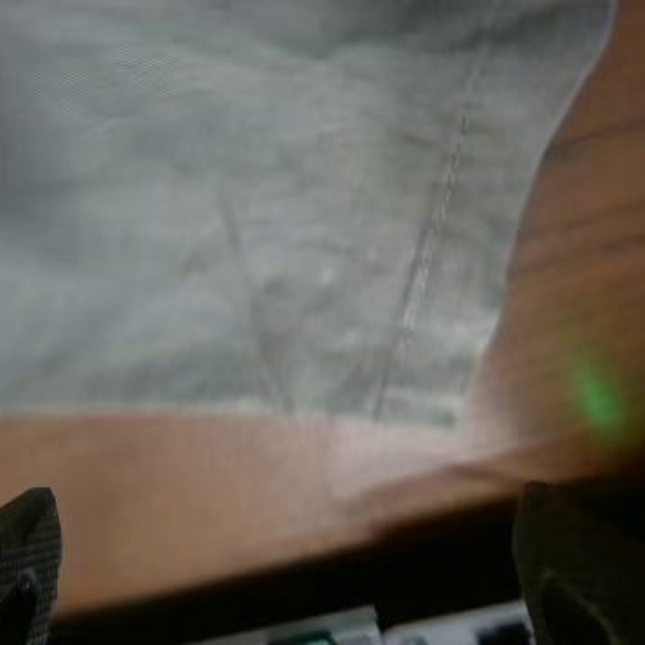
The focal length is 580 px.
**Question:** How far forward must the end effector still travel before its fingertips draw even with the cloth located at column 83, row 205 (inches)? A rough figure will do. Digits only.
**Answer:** 1

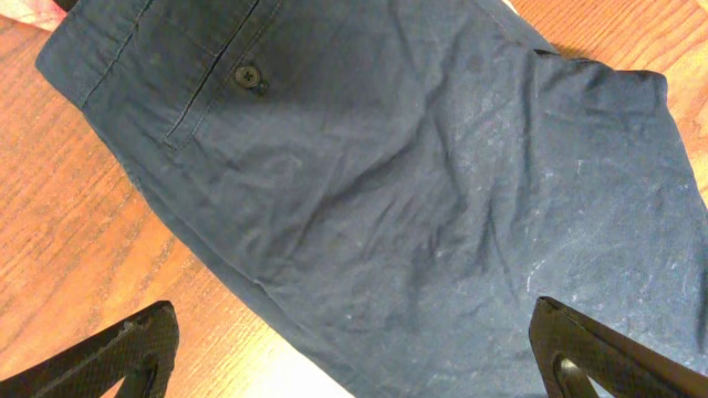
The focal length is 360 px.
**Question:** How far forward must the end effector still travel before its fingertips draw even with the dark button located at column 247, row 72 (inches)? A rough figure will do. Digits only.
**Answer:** 7

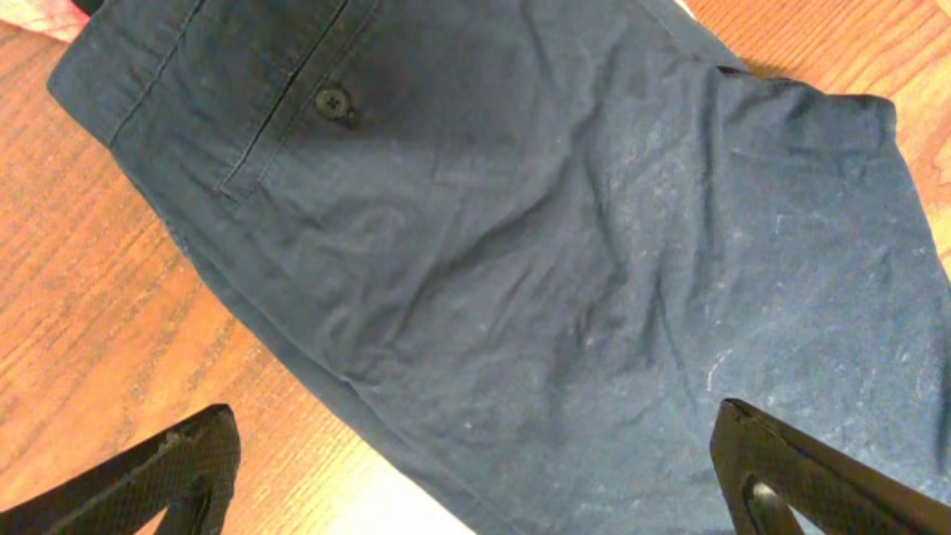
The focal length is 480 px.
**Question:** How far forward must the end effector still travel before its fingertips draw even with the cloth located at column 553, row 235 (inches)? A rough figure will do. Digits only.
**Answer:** 6

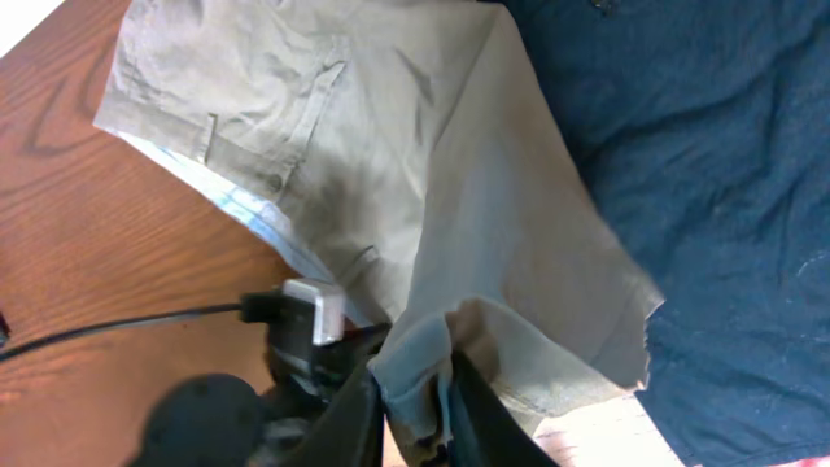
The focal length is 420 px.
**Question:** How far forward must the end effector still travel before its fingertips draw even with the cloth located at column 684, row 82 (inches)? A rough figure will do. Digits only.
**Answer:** 9

